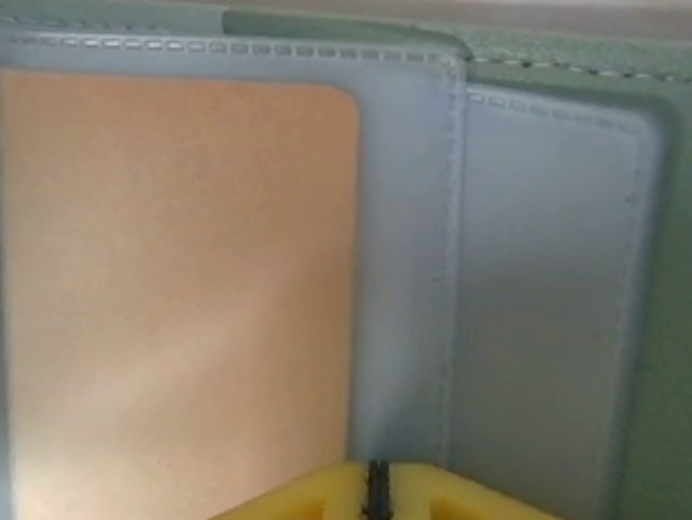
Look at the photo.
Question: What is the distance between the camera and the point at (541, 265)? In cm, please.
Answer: From the lens, the point at (541, 265) is about 8.2 cm away.

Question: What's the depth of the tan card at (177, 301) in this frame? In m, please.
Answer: Looking through the camera, the tan card at (177, 301) is about 0.095 m away.

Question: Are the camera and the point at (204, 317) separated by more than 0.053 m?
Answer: Yes

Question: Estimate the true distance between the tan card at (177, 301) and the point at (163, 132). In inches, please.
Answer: Measured point to point, the tan card at (177, 301) and the point at (163, 132) are 0.7 in apart.

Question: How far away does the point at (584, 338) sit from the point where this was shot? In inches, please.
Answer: The z-distance from the camera to the point at (584, 338) is 3.3 in.

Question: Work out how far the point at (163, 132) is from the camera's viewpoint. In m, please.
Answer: From the lens, the point at (163, 132) is about 0.091 m away.

